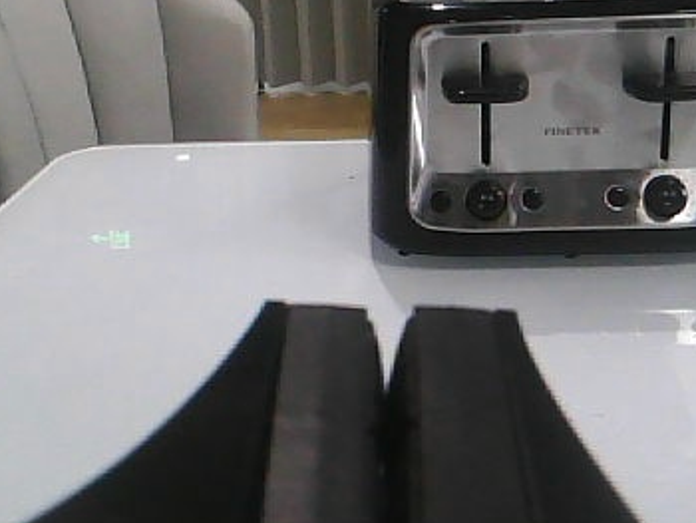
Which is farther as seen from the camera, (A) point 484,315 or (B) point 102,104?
(B) point 102,104

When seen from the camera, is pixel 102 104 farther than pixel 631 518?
Yes

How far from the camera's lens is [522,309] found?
0.587 meters

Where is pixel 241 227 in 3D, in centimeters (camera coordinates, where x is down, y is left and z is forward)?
(-2.5, 7.9, 73.2)

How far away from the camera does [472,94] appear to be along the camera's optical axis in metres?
0.596

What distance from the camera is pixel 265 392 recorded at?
101mm

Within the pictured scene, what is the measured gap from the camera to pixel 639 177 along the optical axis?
2.023 ft

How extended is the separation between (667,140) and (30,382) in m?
0.402

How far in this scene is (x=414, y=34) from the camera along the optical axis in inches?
23.44

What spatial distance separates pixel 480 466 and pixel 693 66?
556mm

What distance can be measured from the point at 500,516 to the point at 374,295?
53.3 centimetres

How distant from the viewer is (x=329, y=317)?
0.388 ft

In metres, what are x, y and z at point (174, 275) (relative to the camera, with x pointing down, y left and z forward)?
(0.009, 0.115, 0.660)

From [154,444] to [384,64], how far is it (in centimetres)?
53.5

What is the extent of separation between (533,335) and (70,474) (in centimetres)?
25.6

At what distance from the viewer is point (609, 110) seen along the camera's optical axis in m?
0.604

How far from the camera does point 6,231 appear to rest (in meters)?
0.750

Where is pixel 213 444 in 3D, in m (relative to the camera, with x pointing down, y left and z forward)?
(0.016, 0.012, 0.091)

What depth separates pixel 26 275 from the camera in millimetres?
671

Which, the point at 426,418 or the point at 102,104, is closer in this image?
the point at 426,418

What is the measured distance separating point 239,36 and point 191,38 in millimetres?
86

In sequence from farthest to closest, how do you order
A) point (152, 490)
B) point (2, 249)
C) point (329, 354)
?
point (2, 249), point (329, 354), point (152, 490)

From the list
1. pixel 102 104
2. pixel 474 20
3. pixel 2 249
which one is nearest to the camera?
pixel 474 20
